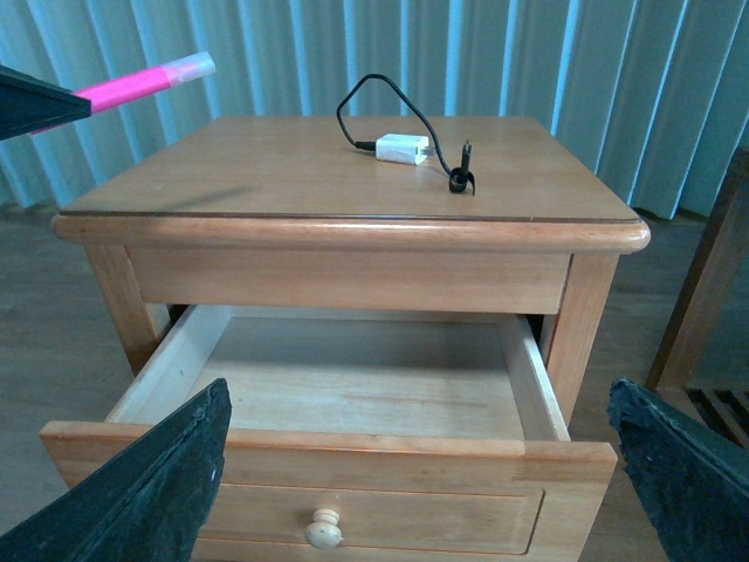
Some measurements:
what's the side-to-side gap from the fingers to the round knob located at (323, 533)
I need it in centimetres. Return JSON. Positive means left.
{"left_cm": 4.2}

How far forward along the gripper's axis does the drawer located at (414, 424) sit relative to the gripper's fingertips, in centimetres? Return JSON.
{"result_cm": 23.7}

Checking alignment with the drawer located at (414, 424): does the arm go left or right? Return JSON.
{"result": "right"}

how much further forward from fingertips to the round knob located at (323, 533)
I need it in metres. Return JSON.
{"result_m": 0.107}

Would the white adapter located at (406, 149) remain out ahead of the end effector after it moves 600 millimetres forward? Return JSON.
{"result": false}

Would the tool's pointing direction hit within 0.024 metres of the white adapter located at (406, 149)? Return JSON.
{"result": false}

